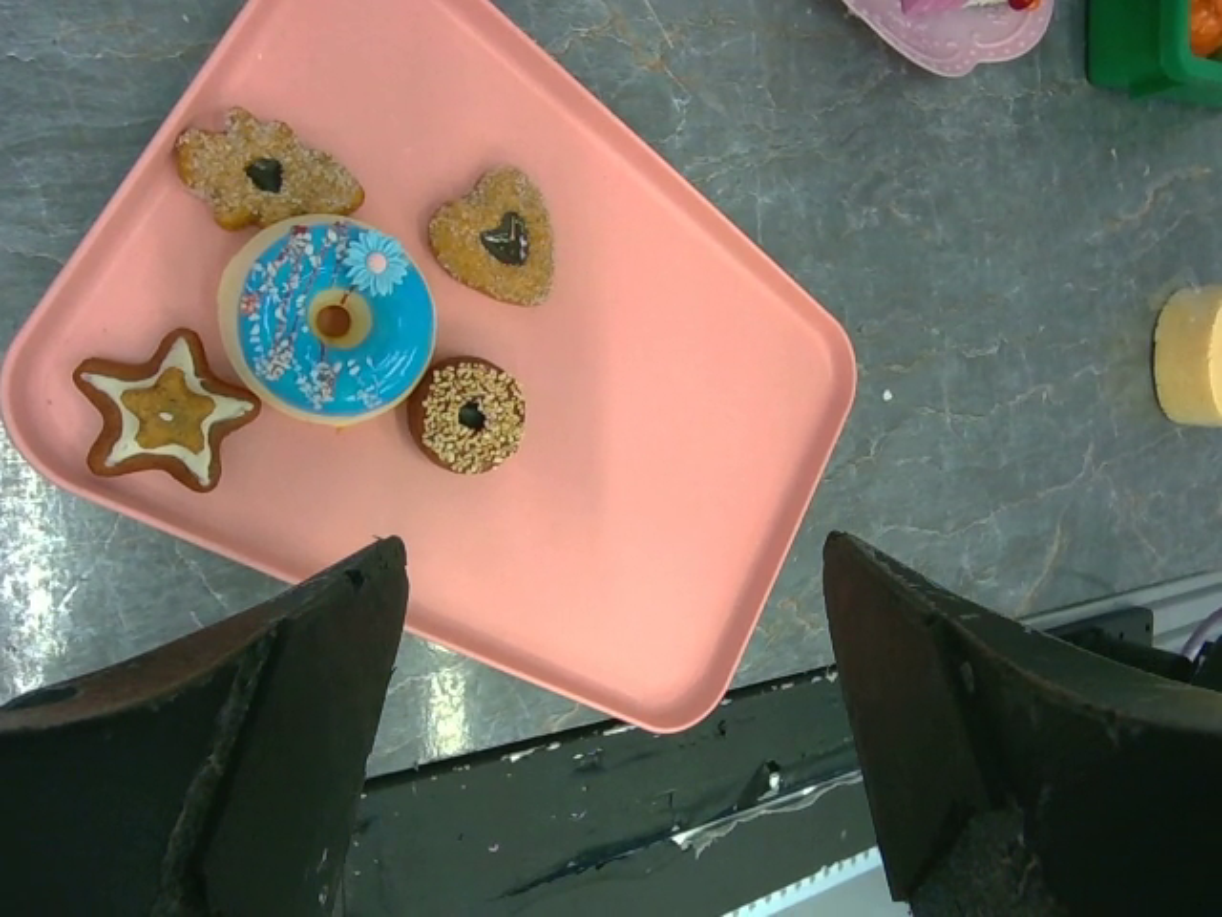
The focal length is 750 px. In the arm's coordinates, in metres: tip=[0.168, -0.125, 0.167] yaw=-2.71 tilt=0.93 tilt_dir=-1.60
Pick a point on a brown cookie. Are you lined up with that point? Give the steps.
Brown cookie: pixel (252, 170)
Where the gripper would land if it went straight down: (404, 489)
Error right in the image ≈ -0.050 m
Error up in the image ≈ 0.108 m
Image right, in the arm's axes = (cos(yaw), sin(yaw)) = (cos(-2.71), sin(-2.71)) = (-0.908, -0.418)
Image up, in the arm's axes = (-sin(yaw), cos(yaw)) = (0.418, -0.908)
Move = error right * image right + error up * image up = -0.050 * (-0.908, -0.418) + 0.108 * (0.418, -0.908) = (0.091, -0.077) m
Goal = tip + move = (0.168, -0.125) + (0.091, -0.077) = (0.259, -0.202) m
Distance to move = sqrt(0.091^2 + (-0.077)^2) = 0.119 m
Lined up (within 0.02 m)? 0.119 >= 0.02, so no
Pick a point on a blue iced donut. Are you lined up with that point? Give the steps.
Blue iced donut: pixel (329, 319)
Where the gripper would land if it went straight down: (404, 489)
Error right in the image ≈ -0.030 m
Error up in the image ≈ 0.059 m
Image right, in the arm's axes = (cos(yaw), sin(yaw)) = (cos(-2.71), sin(-2.71)) = (-0.908, -0.418)
Image up, in the arm's axes = (-sin(yaw), cos(yaw)) = (0.418, -0.908)
Move = error right * image right + error up * image up = -0.030 * (-0.908, -0.418) + 0.059 * (0.418, -0.908) = (0.052, -0.041) m
Goal = tip + move = (0.168, -0.125) + (0.052, -0.041) = (0.220, -0.166) m
Distance to move = sqrt(0.052^2 + (-0.041)^2) = 0.066 m
Lined up (within 0.02 m)? 0.066 >= 0.02, so no
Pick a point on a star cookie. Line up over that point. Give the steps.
Star cookie: pixel (167, 411)
Where the gripper would land if it went straight down: (404, 489)
Error right in the image ≈ -0.077 m
Error up in the image ≈ 0.030 m
Image right, in the arm's axes = (cos(yaw), sin(yaw)) = (cos(-2.71), sin(-2.71)) = (-0.908, -0.418)
Image up, in the arm's axes = (-sin(yaw), cos(yaw)) = (0.418, -0.908)
Move = error right * image right + error up * image up = -0.077 * (-0.908, -0.418) + 0.030 * (0.418, -0.908) = (0.082, 0.005) m
Goal = tip + move = (0.168, -0.125) + (0.082, 0.005) = (0.250, -0.120) m
Distance to move = sqrt(0.082^2 + 0.005^2) = 0.082 m
Already lined up (within 0.02 m)? 0.082 >= 0.02, so no
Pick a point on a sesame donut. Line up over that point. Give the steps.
Sesame donut: pixel (468, 405)
Where the gripper would land if it went straight down: (404, 489)
Error right in the image ≈ 0.021 m
Error up in the image ≈ 0.032 m
Image right, in the arm's axes = (cos(yaw), sin(yaw)) = (cos(-2.71), sin(-2.71)) = (-0.908, -0.418)
Image up, in the arm's axes = (-sin(yaw), cos(yaw)) = (0.418, -0.908)
Move = error right * image right + error up * image up = 0.021 * (-0.908, -0.418) + 0.032 * (0.418, -0.908) = (-0.006, -0.038) m
Goal = tip + move = (0.168, -0.125) + (-0.006, -0.038) = (0.162, -0.163) m
Distance to move = sqrt((-0.006)^2 + (-0.038)^2) = 0.038 m
Already lined up (within 0.02 m)? 0.038 >= 0.02, so no
